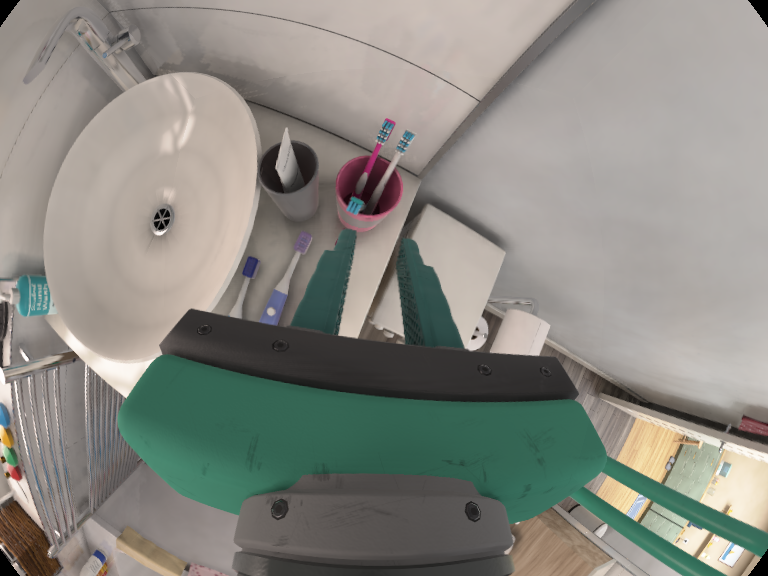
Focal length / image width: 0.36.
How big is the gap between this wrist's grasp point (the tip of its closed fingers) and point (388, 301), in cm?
27.8

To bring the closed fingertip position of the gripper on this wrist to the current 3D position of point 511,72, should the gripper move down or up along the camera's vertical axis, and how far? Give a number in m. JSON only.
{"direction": "up", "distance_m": 0.154}

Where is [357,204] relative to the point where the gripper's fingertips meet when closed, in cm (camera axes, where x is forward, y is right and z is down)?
(4.1, -1.9, -4.7)

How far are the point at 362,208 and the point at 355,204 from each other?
0.326 ft

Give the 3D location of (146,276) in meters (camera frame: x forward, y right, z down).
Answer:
(0.330, -0.375, -0.018)

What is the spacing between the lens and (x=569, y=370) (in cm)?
135.9

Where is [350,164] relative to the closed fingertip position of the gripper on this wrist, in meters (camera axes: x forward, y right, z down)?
(0.105, -0.035, -0.119)

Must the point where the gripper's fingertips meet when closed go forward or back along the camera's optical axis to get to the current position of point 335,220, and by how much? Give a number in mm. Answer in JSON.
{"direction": "forward", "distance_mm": 205}

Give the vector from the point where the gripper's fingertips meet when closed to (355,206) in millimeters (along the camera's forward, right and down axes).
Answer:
(36, -20, -44)

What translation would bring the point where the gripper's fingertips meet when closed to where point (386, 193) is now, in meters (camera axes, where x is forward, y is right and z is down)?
(0.167, 0.009, -0.102)

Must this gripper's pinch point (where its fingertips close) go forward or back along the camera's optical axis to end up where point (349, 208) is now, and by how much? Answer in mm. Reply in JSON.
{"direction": "forward", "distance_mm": 36}

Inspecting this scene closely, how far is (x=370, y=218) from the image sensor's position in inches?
12.40

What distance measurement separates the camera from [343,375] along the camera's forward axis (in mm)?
67

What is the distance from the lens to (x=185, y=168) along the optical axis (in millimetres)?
343

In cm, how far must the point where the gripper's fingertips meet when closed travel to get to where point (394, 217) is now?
23.8

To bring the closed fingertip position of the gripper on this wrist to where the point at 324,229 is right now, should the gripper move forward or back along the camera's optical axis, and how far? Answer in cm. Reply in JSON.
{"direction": "forward", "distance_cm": 20.2}

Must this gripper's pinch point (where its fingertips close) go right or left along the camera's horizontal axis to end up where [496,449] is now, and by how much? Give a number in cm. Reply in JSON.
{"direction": "right", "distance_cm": 3.0}

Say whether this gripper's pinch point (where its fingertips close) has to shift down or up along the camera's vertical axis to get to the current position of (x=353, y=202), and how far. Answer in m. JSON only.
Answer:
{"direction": "up", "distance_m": 0.047}
